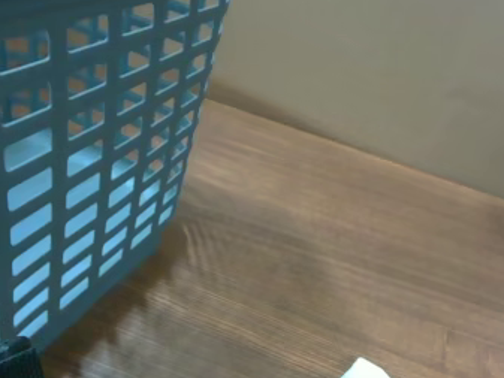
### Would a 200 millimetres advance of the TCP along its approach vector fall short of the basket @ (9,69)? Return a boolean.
false

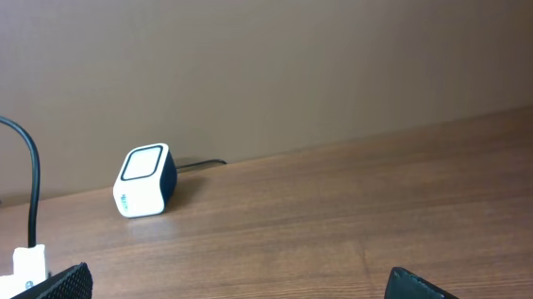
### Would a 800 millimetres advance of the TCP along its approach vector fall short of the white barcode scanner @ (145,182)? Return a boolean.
false

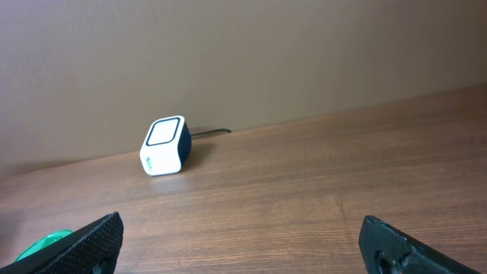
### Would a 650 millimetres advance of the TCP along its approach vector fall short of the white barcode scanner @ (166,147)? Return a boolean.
false

